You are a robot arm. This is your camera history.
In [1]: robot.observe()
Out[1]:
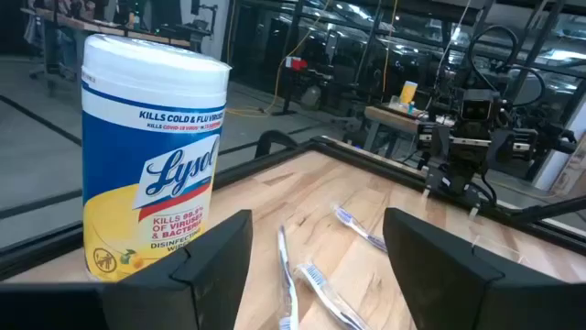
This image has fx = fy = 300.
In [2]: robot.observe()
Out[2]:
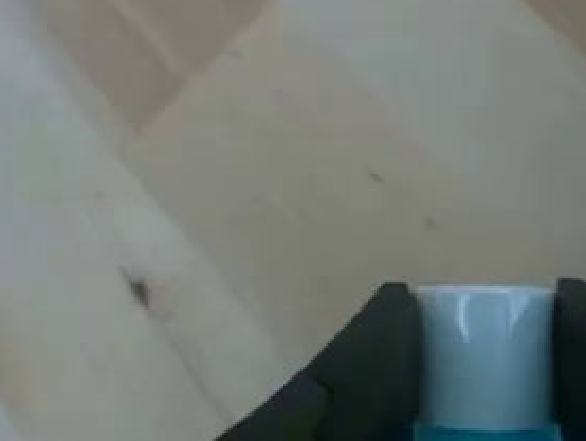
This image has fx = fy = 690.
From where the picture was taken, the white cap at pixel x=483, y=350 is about 9 cm away.
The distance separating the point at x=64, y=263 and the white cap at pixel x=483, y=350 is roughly 8 cm.
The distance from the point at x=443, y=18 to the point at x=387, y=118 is 2 cm.
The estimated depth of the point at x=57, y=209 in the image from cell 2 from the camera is 14 cm.
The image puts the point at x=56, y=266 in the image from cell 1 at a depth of 28 cm.
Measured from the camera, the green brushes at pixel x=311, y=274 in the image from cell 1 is 33 cm away.
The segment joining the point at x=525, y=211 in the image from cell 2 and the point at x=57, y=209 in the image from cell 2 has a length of 9 cm.
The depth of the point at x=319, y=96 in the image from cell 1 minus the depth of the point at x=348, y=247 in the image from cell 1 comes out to 480 cm.
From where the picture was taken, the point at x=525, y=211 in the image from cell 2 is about 11 cm away.
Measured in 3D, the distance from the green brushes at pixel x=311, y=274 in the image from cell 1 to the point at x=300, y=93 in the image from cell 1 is 518 cm.
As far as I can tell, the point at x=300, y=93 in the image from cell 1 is 531 cm from the camera.
